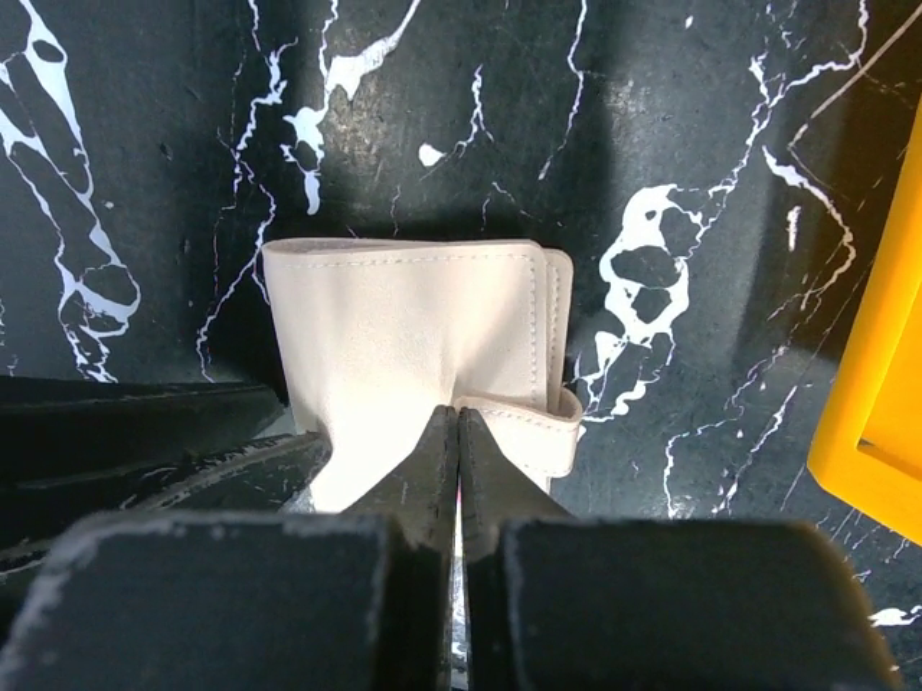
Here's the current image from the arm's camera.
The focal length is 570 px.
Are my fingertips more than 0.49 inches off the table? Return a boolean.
true
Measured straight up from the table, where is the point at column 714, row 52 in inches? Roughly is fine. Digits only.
0
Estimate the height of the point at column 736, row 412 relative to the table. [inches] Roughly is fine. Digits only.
0
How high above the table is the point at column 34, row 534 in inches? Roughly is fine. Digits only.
3
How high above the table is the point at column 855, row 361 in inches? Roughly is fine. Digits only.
1
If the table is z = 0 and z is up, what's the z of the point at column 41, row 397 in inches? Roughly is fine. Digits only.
2
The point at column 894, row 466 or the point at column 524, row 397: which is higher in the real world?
point at column 894, row 466
